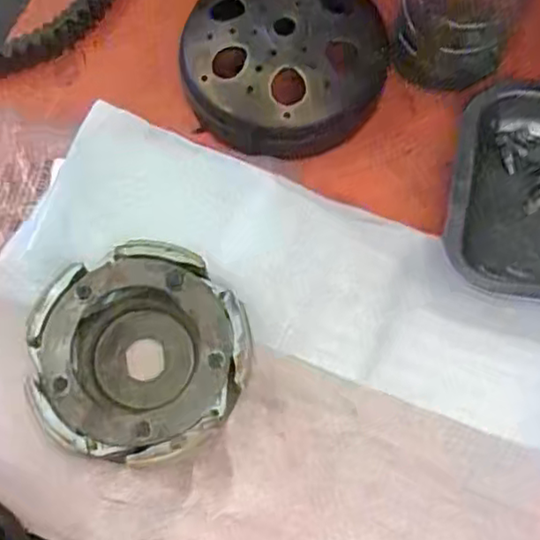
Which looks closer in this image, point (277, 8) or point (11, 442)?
point (11, 442)

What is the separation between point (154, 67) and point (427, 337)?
0.292 m

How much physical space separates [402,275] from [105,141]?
235mm

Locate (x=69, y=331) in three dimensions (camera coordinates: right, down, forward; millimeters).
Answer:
(-131, 40, 430)

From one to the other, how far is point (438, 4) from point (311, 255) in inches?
7.75

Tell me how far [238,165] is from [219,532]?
25.2 cm

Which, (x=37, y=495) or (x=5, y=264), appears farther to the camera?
(x=5, y=264)

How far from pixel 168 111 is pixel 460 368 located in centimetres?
30.2

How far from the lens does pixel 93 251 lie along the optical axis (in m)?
0.448

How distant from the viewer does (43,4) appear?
2.027 ft

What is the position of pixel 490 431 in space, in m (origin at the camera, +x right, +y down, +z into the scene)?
(0.142, 0.104, 0.432)

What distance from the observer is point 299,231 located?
0.471 metres

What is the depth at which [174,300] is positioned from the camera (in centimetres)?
43.5

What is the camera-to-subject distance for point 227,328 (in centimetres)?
42.4

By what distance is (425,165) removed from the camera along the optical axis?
51.0 centimetres

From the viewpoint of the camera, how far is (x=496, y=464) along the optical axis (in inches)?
16.69

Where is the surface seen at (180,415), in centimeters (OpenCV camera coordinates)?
(-5.5, 9.0, 40.9)

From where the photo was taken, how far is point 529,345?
0.440 metres

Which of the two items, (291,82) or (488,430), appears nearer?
(488,430)

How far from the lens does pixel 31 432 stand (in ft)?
1.400

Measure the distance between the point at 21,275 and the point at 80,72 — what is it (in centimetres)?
18.0
